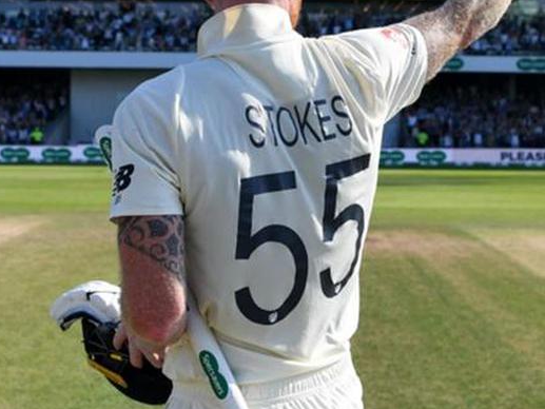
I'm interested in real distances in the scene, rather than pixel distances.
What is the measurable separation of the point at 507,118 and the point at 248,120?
55.1 meters

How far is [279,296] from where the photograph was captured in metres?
2.91

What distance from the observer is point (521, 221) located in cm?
2240

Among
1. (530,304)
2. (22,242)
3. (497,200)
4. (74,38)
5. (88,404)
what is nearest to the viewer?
(88,404)

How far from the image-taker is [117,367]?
3297 millimetres

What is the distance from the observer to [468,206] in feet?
85.8

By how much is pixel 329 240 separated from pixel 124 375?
0.78m

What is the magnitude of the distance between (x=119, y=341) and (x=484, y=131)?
2068 inches

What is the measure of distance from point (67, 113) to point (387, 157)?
64.8ft

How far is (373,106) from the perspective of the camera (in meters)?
3.13

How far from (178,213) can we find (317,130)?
482mm

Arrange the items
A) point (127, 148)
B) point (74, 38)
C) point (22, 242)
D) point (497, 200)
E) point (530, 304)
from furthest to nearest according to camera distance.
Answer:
1. point (74, 38)
2. point (497, 200)
3. point (22, 242)
4. point (530, 304)
5. point (127, 148)

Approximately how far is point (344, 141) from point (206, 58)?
0.45m

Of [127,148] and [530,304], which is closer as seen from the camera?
[127,148]

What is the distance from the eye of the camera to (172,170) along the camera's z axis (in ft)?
8.94

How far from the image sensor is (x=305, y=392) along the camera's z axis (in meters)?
2.99

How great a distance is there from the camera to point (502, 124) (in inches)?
2168

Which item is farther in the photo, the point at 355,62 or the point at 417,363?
the point at 417,363

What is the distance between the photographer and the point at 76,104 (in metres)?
59.5

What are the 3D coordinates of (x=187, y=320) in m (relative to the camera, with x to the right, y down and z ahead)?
(-0.22, 0.30, 2.85)

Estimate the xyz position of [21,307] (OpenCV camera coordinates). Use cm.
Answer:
(-274, 112, 1201)

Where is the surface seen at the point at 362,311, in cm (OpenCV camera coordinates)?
(96, 114, 1173)
